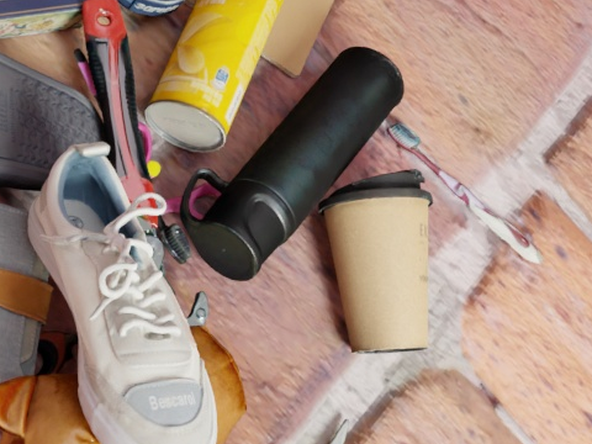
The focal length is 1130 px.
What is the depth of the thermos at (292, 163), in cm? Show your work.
Opposite edges: (381, 54), (197, 254)
True span across the view ≈ 22.3 cm
Span in the image = √((381 - 197)² + (254 - 54)²) = 272 px
Depth = focal length · true span / span in the image = 1130 · 22.3 / 272 = 92.6 cm
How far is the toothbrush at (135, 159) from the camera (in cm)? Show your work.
Opposite edges: (109, 35), (175, 260)
True span across the view ≈ 18.3 cm
Span in the image = √((175 - 109)² + (260 - 35)²) = 234 px
Depth = focal length · true span / span in the image = 1130 · 18.3 / 234 = 88.4 cm
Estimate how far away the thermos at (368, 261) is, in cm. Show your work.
Opposite edges: (370, 176), (409, 351)
True span across the view ≈ 14.5 cm
Span in the image = √((409 - 370)² + (351 - 176)²) = 179 px
Depth = focal length · true span / span in the image = 1130 · 14.5 / 179 = 91.5 cm
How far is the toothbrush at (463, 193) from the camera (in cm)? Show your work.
Opposite edges: (390, 123), (540, 263)
True span across the view ≈ 18.6 cm
Span in the image = √((540 - 390)² + (263 - 123)²) = 205 px
Depth = focal length · true span / span in the image = 1130 · 18.6 / 205 = 102.5 cm
